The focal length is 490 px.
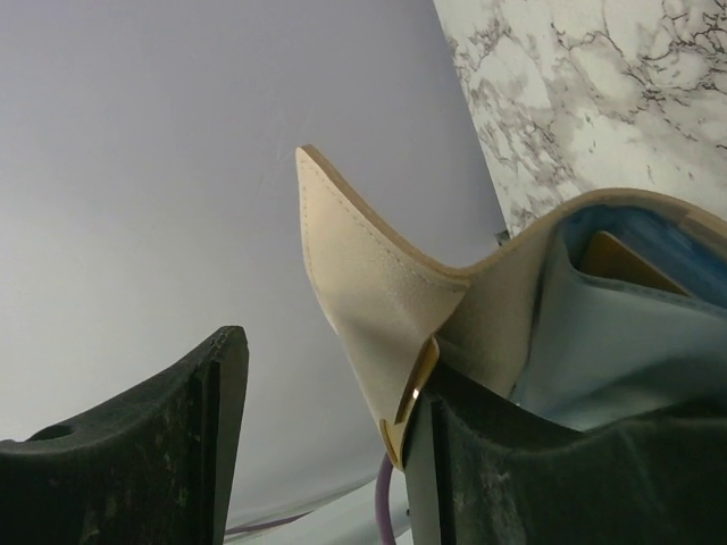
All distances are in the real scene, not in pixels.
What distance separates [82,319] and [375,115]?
470 mm

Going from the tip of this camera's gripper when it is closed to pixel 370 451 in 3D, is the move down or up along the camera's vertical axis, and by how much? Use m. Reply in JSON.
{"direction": "down", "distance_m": 0.247}

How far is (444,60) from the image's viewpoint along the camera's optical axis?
55.4 cm

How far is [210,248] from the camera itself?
61.6 cm

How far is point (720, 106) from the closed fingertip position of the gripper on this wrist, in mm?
160

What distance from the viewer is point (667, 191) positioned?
0.230 metres

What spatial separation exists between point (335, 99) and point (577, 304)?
49.3 cm

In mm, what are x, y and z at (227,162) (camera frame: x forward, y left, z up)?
(580, 163, 131)

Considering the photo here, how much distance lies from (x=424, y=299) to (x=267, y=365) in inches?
23.80

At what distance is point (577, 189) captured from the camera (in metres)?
0.328

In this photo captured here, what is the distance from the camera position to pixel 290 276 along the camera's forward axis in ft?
2.081

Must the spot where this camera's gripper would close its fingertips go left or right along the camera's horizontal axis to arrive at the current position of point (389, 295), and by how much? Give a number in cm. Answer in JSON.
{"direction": "right", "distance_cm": 2.0}

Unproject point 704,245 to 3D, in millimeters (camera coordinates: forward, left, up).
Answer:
(110, -74, 6)

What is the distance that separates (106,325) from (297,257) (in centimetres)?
28.1

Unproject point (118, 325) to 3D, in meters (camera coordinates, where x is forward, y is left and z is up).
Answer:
(0.647, 0.333, -0.072)

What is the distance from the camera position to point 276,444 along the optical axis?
724mm

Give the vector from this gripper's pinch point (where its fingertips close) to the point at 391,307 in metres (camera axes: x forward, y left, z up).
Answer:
(-0.039, -0.020, 0.012)

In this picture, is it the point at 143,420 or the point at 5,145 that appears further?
the point at 5,145

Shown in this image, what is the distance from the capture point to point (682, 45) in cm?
18.3

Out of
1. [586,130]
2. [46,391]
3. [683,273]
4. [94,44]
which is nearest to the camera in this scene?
[683,273]

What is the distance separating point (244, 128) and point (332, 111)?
104 mm

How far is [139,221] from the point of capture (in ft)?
1.966

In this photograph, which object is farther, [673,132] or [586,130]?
[586,130]

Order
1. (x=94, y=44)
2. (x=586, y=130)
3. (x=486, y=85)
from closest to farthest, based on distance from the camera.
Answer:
(x=586, y=130) → (x=486, y=85) → (x=94, y=44)

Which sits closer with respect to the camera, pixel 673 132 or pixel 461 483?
pixel 461 483

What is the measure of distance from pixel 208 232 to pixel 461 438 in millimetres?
582

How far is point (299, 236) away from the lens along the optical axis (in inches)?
24.25
